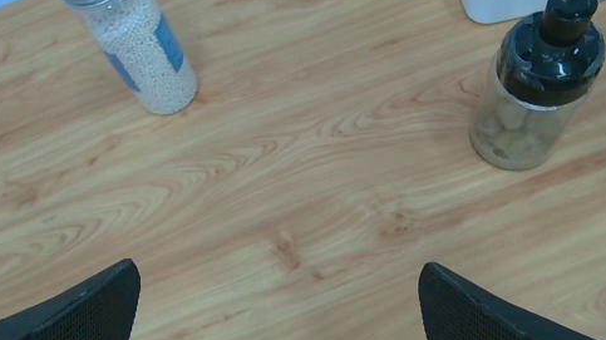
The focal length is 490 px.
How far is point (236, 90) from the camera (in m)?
0.461
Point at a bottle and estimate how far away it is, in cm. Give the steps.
Pixel: (545, 68)
Edge pixels: (497, 54), (585, 100)
Span in pixels = sqrt((585 - 497)^2 + (100 - 54)^2) = 99 px
Real span ≈ 6.0 cm
Depth = focal length * real span / span in pixels = 490 * 6.0 / 99 = 29.7 cm
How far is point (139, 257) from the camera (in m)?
0.409
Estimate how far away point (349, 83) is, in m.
0.441
